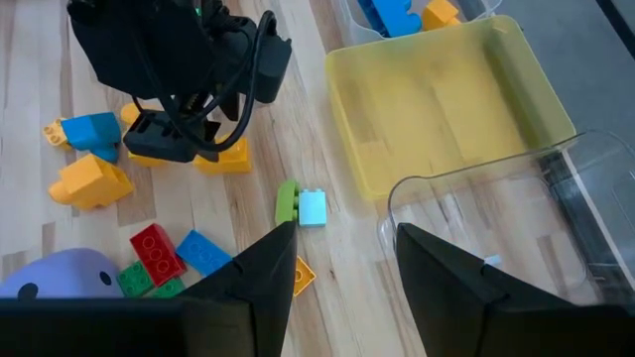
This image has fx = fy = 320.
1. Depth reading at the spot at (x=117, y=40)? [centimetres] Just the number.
16.4
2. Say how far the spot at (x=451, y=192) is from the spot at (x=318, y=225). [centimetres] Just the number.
17.5
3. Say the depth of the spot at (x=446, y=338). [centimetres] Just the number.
7.3
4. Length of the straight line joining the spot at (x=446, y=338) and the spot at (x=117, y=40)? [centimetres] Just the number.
19.4
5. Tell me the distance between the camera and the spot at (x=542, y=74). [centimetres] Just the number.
38.6
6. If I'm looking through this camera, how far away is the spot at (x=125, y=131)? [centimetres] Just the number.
42.4
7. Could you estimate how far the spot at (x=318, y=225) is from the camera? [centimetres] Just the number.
38.7
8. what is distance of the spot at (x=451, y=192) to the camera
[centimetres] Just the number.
40.9
